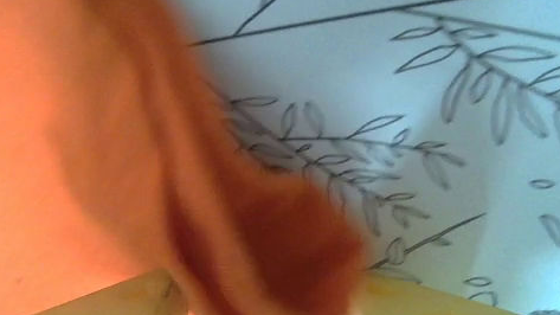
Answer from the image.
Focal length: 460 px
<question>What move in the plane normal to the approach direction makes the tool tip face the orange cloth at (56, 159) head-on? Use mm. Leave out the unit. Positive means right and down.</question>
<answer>-38, -28</answer>
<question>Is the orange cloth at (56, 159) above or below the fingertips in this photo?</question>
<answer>above</answer>
